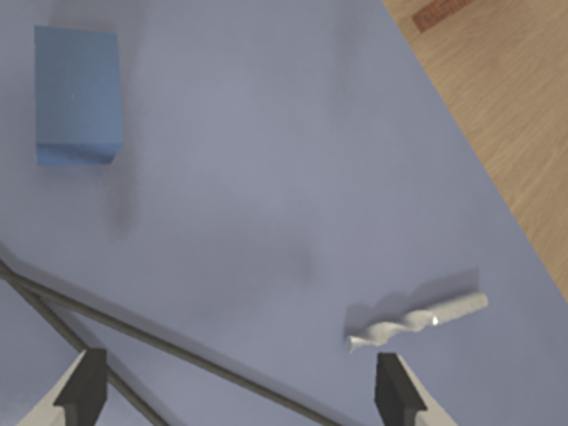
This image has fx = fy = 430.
### Need to know: does aligning with the surface at [209, 425] require a leftward move of the jaws? True or false?
true

### how far left right up down to get on the block
Use centimetres. Number only. Use signs: + is right and up.
-6.6, +9.9

### Which way and how far, on each of its three axes, should the hand travel to reach the surface at [163, 85]? Use centimetres. Number only. Count right and up and forward as positive.
-4.4, +10.4, +9.5

### How long is a straight line from the fingertips to the drill bit? Use centimetres. Number only.
15.0

### Would moving the gripper 7 cm in its pointing direction leave it still before the block? True or false?
false

### Which way should you move, and how far in each direction, so you point directly at the surface at [451, 164]? Use centimetres. Number only. Use signs: + is right and up.
+15.2, +4.9

